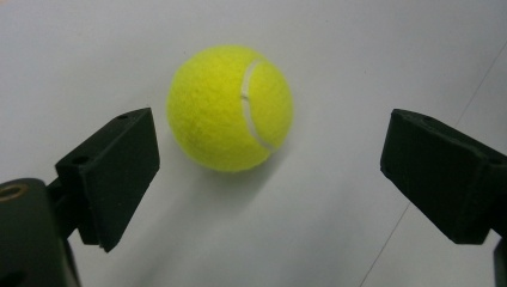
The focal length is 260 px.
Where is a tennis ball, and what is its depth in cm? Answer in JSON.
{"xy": [230, 108], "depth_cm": 11.0}
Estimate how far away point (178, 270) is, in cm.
13.5
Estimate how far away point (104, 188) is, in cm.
6.6
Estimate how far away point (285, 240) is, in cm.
15.0
